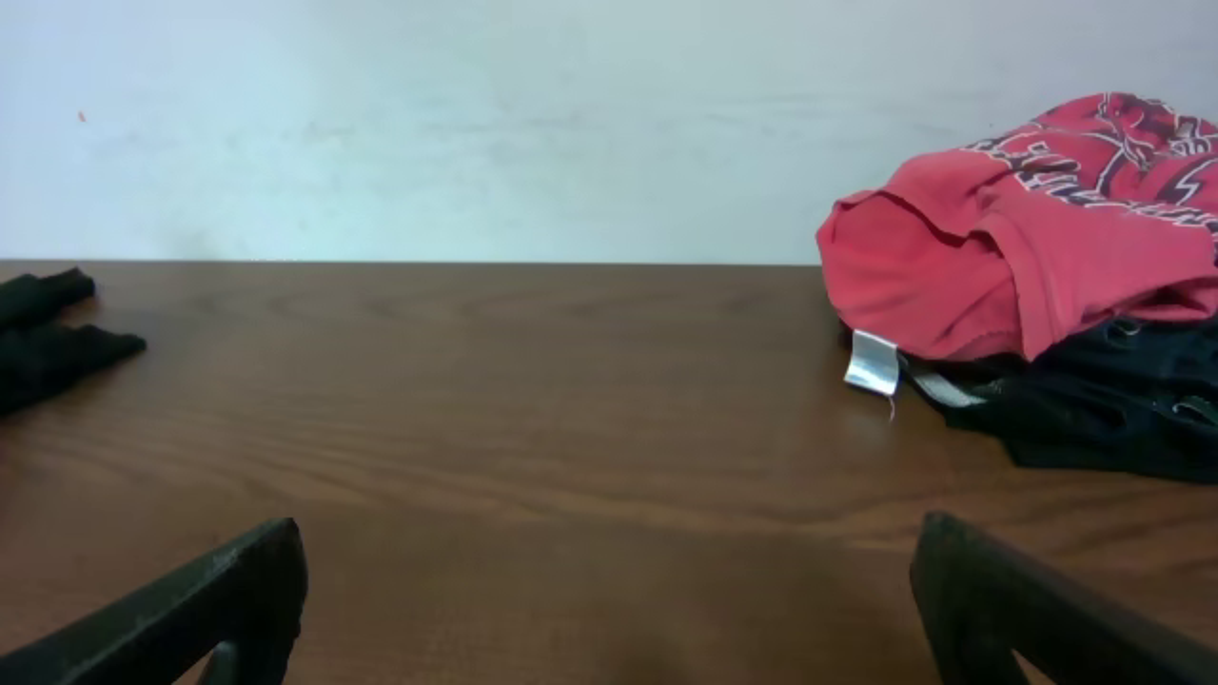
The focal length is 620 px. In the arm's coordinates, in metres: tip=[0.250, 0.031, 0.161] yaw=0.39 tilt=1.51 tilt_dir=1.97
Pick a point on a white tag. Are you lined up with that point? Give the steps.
White tag: at (872, 362)
Where the gripper would land if lowered straight down: below the picture
Error right in the picture ≈ 0.162 m
Error up in the picture ≈ 0.287 m
Picture right, in the arm's axes = (cos(yaw), sin(yaw)) = (cos(0.39), sin(0.39)) = (0.925, 0.380)
Picture up, in the arm's axes = (-sin(yaw), cos(yaw)) = (-0.380, 0.925)
Move = error right * picture right + error up * picture up = 0.162 * (0.925, 0.380) + 0.287 * (-0.380, 0.925) = (0.041, 0.327) m
New position = tip + move = (0.250, 0.031) + (0.041, 0.327) = (0.291, 0.358) m
Distance to move = sqrt(0.041^2 + 0.327^2) = 0.330 m
Lined up (within 0.02 m)? 0.330 >= 0.02, so no
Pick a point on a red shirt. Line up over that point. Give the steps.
Red shirt: at (1009, 229)
Where the gripper would land if lowered straight down: below the picture
Error right in the picture ≈ 0.220 m
Error up in the picture ≈ 0.263 m
Picture right, in the arm's axes = (cos(yaw), sin(yaw)) = (cos(0.39), sin(0.39)) = (0.925, 0.380)
Picture up, in the arm's axes = (-sin(yaw), cos(yaw)) = (-0.380, 0.925)
Move = error right * picture right + error up * picture up = 0.220 * (0.925, 0.380) + 0.263 * (-0.380, 0.925) = (0.104, 0.327) m
New position = tip + move = (0.250, 0.031) + (0.104, 0.327) = (0.354, 0.358) m
Distance to move = sqrt(0.104^2 + 0.327^2) = 0.343 m
Lined up to begin with (within 0.02 m)? 0.343 >= 0.02, so no
